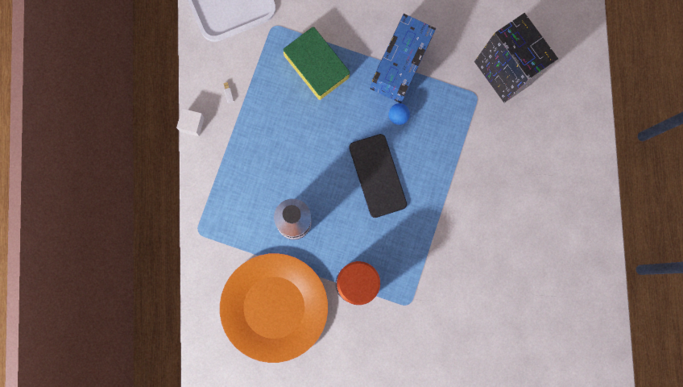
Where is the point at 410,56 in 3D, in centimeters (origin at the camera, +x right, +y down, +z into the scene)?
(12.4, -24.7, 138.7)

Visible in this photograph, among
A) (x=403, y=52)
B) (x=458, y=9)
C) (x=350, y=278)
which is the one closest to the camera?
(x=350, y=278)

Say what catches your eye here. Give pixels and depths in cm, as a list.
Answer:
- cube (190, 122): 140.1 cm
- box (515, 57): 129.9 cm

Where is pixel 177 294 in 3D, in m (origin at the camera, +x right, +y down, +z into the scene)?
(-0.447, 0.276, 2.097)

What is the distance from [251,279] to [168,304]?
775 mm

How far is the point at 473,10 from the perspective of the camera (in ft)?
4.869

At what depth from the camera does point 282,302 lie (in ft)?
4.585

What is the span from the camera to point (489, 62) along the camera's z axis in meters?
1.405

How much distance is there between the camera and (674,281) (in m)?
2.149

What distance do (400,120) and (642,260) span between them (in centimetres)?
108.8

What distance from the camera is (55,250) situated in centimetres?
147.0

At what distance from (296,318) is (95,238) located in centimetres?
60.5

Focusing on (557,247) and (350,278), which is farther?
(557,247)

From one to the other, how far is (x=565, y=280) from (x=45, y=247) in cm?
96.5

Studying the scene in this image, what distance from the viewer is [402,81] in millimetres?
1381

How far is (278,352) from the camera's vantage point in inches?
54.24

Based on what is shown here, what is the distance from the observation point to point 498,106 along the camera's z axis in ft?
4.799

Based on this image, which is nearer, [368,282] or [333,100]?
[368,282]
